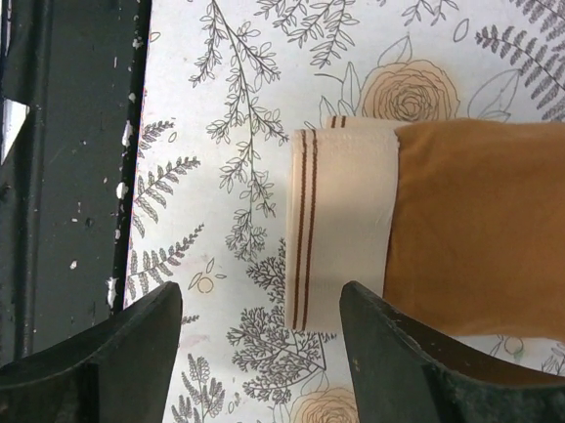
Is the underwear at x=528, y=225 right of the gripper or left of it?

right

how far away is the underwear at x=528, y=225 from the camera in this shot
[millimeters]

about 152 millimetres

